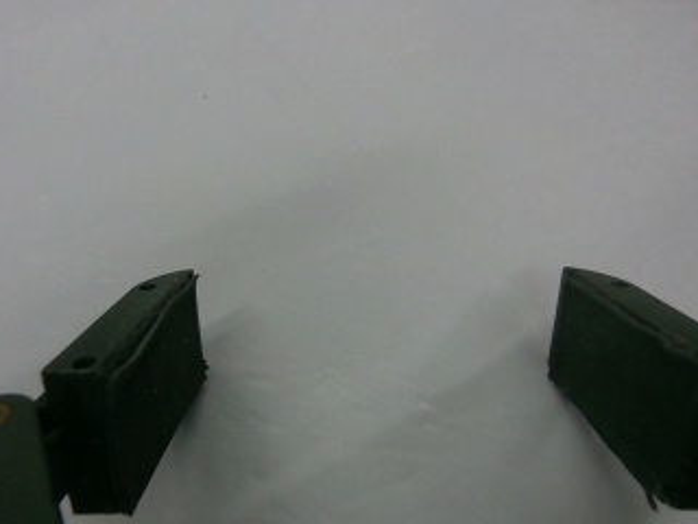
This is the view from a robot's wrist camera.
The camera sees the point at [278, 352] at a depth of 10.6 centimeters.
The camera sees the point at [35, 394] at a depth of 10.0 centimeters.
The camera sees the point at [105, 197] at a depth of 12.6 centimeters.
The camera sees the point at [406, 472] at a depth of 9.4 centimeters.
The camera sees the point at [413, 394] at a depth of 10.2 centimeters.
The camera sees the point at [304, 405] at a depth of 10.0 centimeters.
